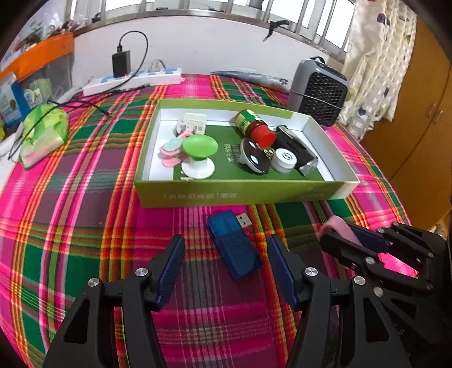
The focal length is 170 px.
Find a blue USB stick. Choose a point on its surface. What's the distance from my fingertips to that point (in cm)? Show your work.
Where the fingertips would meet: pixel (225, 237), depth ≈ 13.1 cm
Blue USB stick: pixel (232, 245), depth ≈ 12.1 cm
Ahead = object depth − fingertip depth = 12.1 − 13.1 = -1.0 cm
Right of the fingertips ≈ 0.6 cm
Down from the fingertips ≈ 0.3 cm
Total distance = √(ahead² + right² + down²) = √((-1.0)² + 0.6² + 0.3²) = 1.2 cm
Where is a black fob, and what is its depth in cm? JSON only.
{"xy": [254, 155], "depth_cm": 17.4}
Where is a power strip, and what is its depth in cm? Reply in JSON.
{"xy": [132, 80], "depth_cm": 29.1}
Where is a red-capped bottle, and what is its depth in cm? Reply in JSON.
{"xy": [256, 128], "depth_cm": 19.7}
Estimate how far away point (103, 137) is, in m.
0.186
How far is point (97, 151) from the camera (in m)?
0.170
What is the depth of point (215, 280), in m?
0.115
